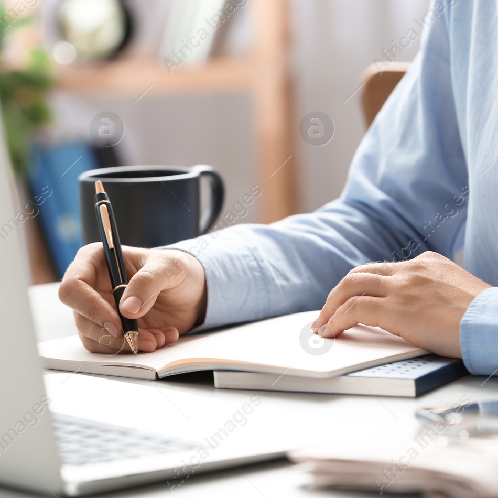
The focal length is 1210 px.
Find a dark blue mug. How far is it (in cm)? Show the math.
Location: (152, 203)
Opposite edges: (82, 203), (223, 202)
Apparent size = sqrt((223 - 82)**2 + (203 - 202)**2) = 141 px
Actual size ~ 12.1 cm
Distance from the camera = focal length * actual size / apparent size = 1210 * 12.1 / 141 = 103.8 cm
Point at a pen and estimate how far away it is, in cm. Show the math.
Location: (114, 260)
Opposite edges: (97, 180), (134, 353)
Apparent size = sqrt((134 - 97)**2 + (353 - 180)**2) = 177 px
Actual size ~ 13.1 cm
Distance from the camera = focal length * actual size / apparent size = 1210 * 13.1 / 177 = 89.6 cm
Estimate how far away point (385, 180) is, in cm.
107.9
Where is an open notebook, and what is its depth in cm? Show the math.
Location: (242, 351)
Opposite edges: (44, 361), (427, 351)
Apparent size = sqrt((427 - 44)**2 + (361 - 351)**2) = 383 px
Actual size ~ 26.1 cm
Distance from the camera = focal length * actual size / apparent size = 1210 * 26.1 / 383 = 82.5 cm
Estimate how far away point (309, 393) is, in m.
0.77
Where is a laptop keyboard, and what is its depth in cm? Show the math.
Location: (107, 442)
Opposite edges: (55, 436), (196, 446)
Apparent size = sqrt((196 - 55)**2 + (446 - 436)**2) = 141 px
Actual size ~ 7.9 cm
Distance from the camera = focal length * actual size / apparent size = 1210 * 7.9 / 141 = 67.8 cm
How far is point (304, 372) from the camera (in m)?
0.76
